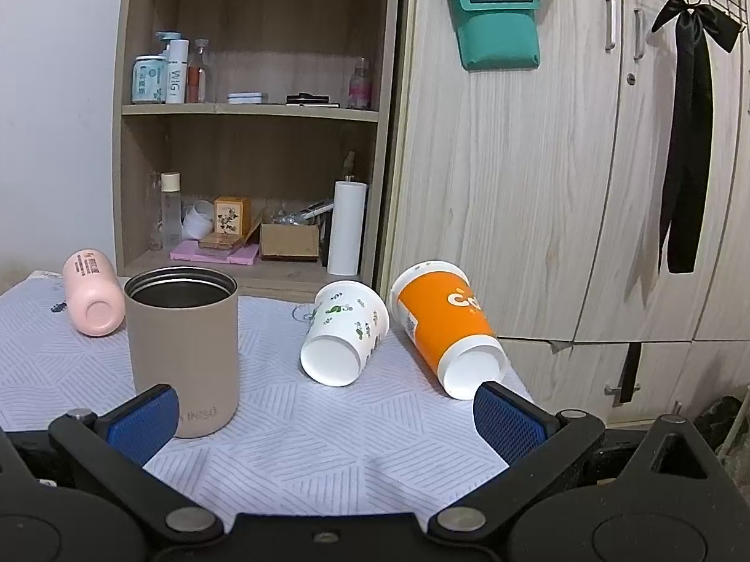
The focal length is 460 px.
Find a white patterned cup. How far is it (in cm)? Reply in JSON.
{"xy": [345, 340], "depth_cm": 36.2}
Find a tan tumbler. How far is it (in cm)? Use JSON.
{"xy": [184, 350], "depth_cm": 26.7}
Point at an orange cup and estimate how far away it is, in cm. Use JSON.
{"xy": [445, 328], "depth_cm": 38.3}
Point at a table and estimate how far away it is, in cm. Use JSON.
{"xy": [344, 448], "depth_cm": 30.7}
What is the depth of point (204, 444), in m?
0.295
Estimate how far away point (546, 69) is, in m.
0.620
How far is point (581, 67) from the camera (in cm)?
61.2
